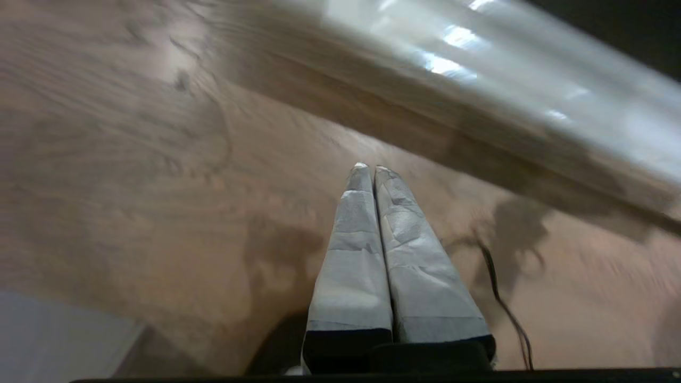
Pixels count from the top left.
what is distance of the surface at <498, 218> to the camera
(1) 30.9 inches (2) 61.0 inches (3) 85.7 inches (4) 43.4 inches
(1) 30.9 inches
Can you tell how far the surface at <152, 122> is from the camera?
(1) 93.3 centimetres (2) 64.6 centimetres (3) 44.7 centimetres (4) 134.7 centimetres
(2) 64.6 centimetres
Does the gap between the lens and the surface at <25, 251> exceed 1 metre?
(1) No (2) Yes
(1) No
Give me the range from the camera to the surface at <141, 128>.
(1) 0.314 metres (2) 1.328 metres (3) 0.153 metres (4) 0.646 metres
(4) 0.646 metres
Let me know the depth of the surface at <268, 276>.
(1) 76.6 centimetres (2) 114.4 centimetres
(1) 76.6 centimetres
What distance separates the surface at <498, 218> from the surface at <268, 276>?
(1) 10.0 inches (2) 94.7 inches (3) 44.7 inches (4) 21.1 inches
(4) 21.1 inches
